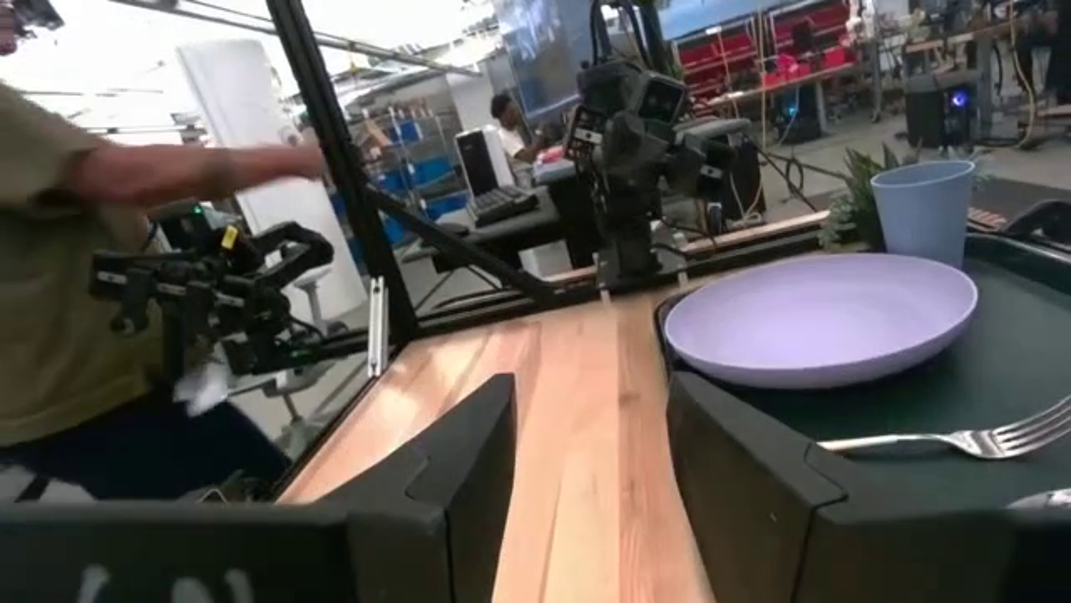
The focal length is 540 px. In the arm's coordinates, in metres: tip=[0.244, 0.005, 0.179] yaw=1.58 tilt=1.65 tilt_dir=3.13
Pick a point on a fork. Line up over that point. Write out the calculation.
Fork: pixel (1001, 443)
Where the gripper would land: below the image
Offset right in the image ≈ 0.222 m
Offset up in the image ≈ 0.184 m
Image right, in the arm's axes = (cos(yaw), sin(yaw)) = (cos(1.58), sin(1.58)) = (-0.009, 1.000)
Image up, in the arm's axes = (-sin(yaw), cos(yaw)) = (-1.000, -0.009)
Move = offset right × image right + offset up × image up = 0.222 × (-0.009, 1.000) + 0.184 × (-1.000, -0.009) = (-0.186, 0.220) m
New position = tip + move = (0.244, 0.005) + (-0.186, 0.220) = (0.058, 0.225) m
Length of the move = √((-0.186)² + 0.220²) = 0.288 m
Lined up already (within 0.02 m)? 0.288 ≥ 0.02, so no
